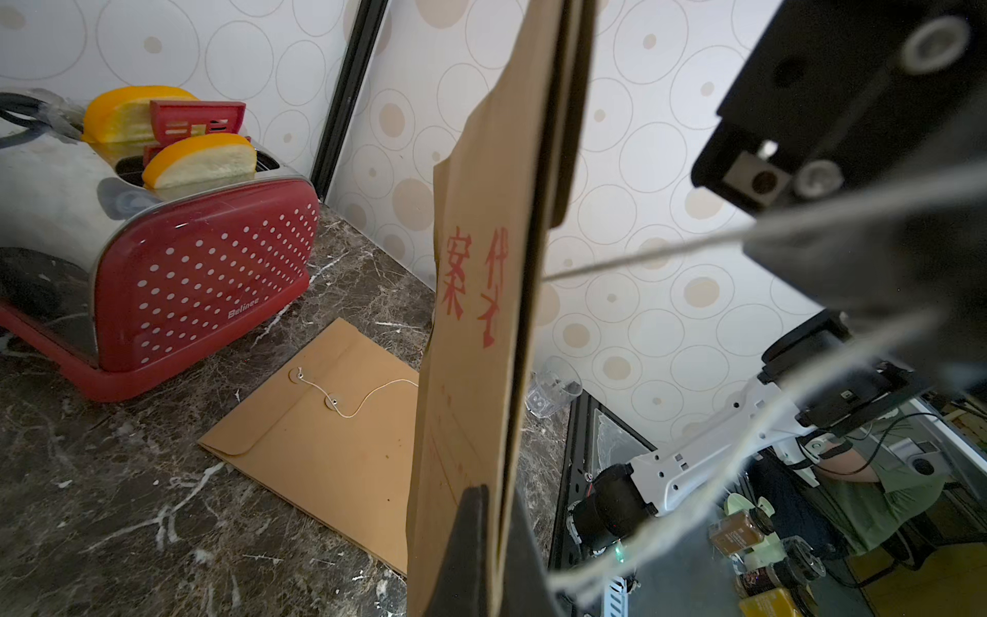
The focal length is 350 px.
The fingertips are 33.5 centimetres off the counter.
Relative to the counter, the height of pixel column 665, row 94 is 50.2 centimetres.
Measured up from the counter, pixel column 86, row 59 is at 18.1 centimetres.
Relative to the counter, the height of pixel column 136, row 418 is 0.0 centimetres.
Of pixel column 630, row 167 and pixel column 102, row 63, pixel column 102, row 63 is lower.
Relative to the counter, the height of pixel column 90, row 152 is 19.0 centimetres.
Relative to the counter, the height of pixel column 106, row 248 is 16.6 centimetres.
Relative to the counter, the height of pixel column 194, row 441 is 0.0 centimetres.
